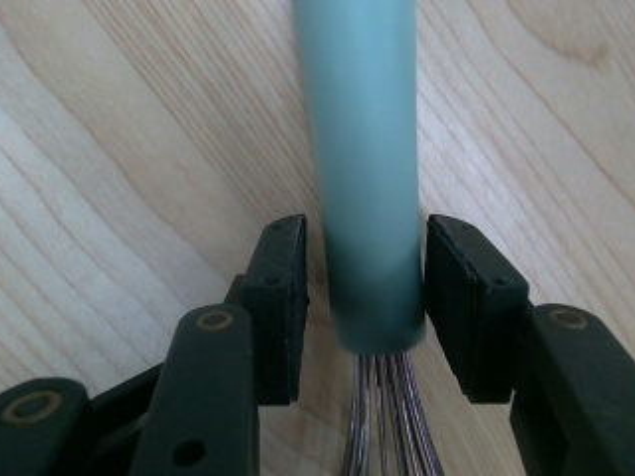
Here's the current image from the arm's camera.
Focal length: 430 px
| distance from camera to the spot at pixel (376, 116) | 7.8 centimeters. |
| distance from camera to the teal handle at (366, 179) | 8.2 centimeters. |
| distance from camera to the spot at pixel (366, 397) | 9.8 centimeters. |
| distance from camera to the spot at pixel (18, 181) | 11.1 centimeters. |
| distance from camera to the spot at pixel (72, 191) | 11.2 centimeters. |
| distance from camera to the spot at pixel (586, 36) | 10.1 centimeters. |
